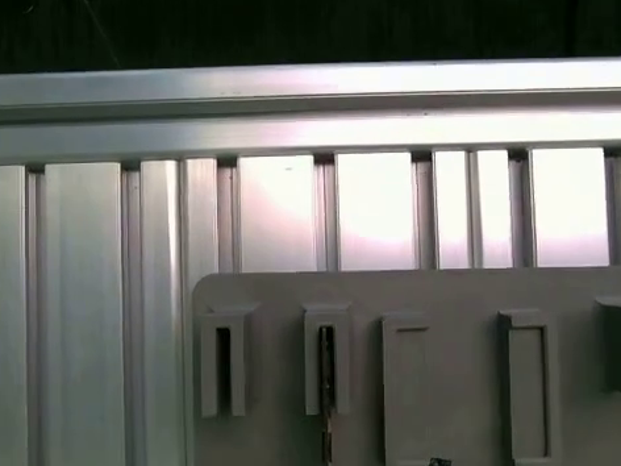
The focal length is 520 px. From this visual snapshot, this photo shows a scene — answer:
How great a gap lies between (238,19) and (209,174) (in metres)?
0.930

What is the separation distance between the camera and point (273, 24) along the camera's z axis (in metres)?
1.049

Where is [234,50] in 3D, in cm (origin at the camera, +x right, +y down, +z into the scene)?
(-14.8, -35.6, 104.3)

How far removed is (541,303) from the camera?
202mm

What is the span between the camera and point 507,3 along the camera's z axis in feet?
3.460

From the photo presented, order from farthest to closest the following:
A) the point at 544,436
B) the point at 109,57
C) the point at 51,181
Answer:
the point at 109,57, the point at 51,181, the point at 544,436

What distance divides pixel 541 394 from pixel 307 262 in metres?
0.102

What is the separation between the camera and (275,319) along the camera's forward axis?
201 millimetres

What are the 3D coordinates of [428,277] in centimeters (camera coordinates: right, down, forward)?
(4.6, 1.7, 20.2)

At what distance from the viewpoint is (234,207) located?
0.214 meters

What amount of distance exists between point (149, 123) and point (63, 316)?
0.283 ft

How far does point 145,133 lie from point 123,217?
0.116 feet

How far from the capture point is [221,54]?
1.042 metres

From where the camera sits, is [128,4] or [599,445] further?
[128,4]

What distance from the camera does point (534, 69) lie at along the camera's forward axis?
216 millimetres

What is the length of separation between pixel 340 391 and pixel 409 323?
37 millimetres

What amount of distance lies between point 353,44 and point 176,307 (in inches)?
36.87

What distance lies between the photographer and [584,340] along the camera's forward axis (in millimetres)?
201

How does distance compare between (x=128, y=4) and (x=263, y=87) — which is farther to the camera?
(x=128, y=4)

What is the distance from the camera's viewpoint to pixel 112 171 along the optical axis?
0.703ft

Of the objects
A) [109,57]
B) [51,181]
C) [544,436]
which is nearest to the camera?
[544,436]

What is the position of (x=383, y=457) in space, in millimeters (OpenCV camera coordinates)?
(28, 87, 197)

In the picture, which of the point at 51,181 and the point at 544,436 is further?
the point at 51,181
